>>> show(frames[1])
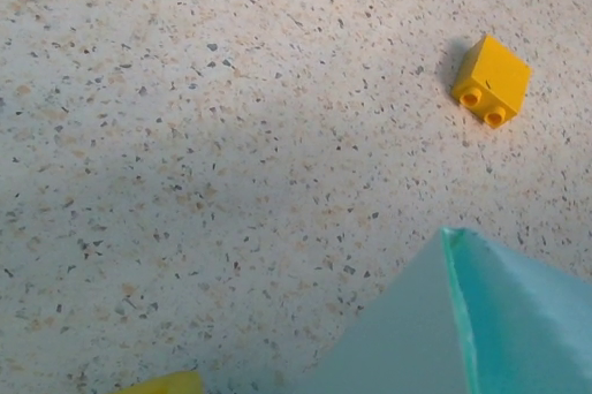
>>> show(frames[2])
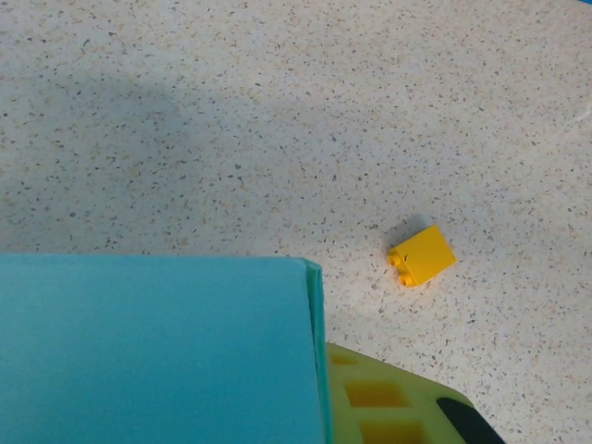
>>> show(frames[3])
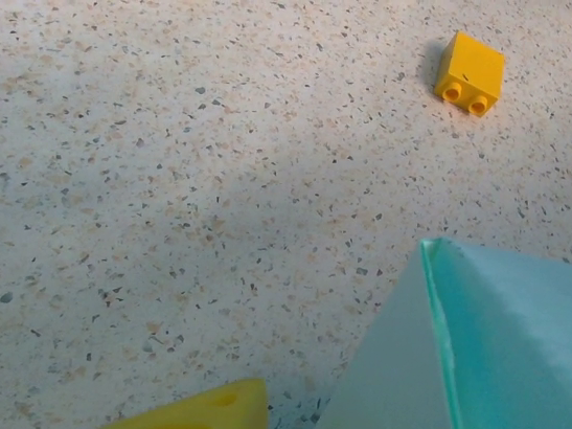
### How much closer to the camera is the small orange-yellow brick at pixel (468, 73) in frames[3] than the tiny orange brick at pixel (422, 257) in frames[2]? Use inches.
1.7

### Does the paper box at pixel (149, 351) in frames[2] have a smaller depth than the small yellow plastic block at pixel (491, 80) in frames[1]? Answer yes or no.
yes

